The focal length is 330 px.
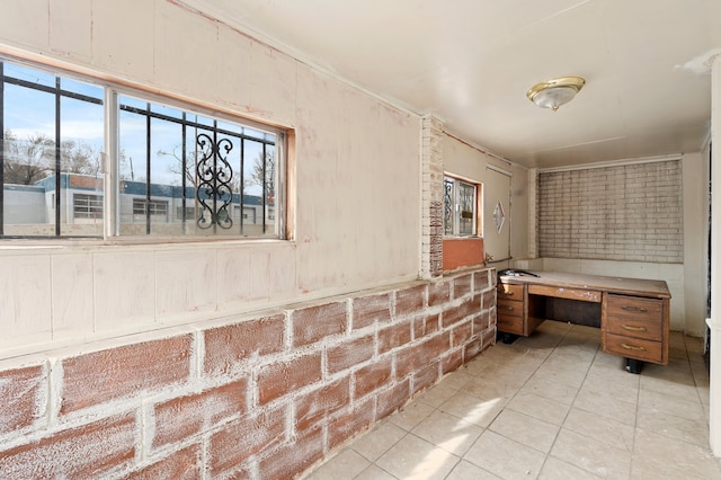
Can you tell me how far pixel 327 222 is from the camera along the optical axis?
2402mm

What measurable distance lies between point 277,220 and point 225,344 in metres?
0.85

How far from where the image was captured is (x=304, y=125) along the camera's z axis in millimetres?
2238

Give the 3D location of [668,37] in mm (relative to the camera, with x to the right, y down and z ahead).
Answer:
(1866, -1225, 1999)

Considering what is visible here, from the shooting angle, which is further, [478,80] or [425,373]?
[425,373]

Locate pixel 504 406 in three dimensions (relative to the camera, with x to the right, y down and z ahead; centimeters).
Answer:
(127, 147, 291)

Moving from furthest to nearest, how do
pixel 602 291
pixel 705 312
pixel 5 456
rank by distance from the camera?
pixel 705 312 → pixel 602 291 → pixel 5 456

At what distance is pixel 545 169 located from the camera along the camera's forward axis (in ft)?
19.5

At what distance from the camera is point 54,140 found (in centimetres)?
144

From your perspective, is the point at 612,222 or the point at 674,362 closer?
the point at 674,362

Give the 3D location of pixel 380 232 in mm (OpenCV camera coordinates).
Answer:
(171, -64, 2869)

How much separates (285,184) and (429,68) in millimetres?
1341

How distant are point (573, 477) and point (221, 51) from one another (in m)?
3.31

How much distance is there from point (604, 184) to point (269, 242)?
5.77 m

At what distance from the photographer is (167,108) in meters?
1.75

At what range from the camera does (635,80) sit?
100.0 inches

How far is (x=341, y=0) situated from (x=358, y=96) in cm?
97

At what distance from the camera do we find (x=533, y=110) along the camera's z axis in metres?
3.21

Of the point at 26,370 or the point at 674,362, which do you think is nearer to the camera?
the point at 26,370

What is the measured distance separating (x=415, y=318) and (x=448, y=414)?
83 centimetres

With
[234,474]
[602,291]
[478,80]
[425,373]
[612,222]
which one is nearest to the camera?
[234,474]

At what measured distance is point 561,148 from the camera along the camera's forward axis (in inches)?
179

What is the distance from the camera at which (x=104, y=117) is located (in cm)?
154
